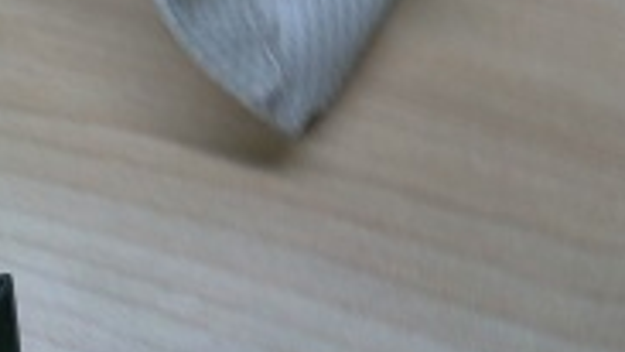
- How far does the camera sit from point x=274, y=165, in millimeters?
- I'd say 144 millimeters.
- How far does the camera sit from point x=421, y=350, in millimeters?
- I'd say 123 millimeters.
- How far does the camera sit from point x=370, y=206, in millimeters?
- I'd say 139 millimeters.
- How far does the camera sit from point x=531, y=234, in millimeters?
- I'd say 135 millimeters.
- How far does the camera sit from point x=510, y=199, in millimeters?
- I'd say 139 millimeters.
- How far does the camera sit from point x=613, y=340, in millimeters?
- I'd say 124 millimeters.
